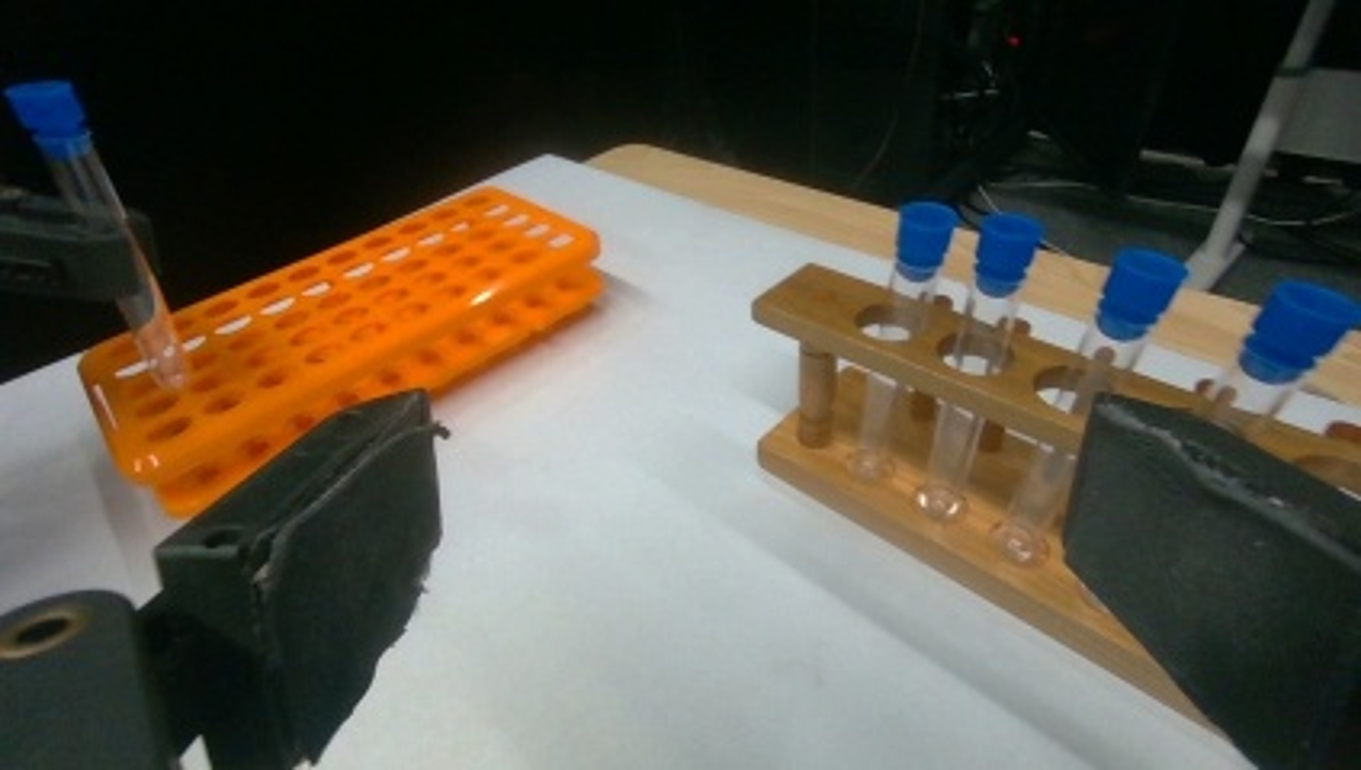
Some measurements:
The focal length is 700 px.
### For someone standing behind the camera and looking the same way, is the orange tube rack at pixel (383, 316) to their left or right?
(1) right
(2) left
2

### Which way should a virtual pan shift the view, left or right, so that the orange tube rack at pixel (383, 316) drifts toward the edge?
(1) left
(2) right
2

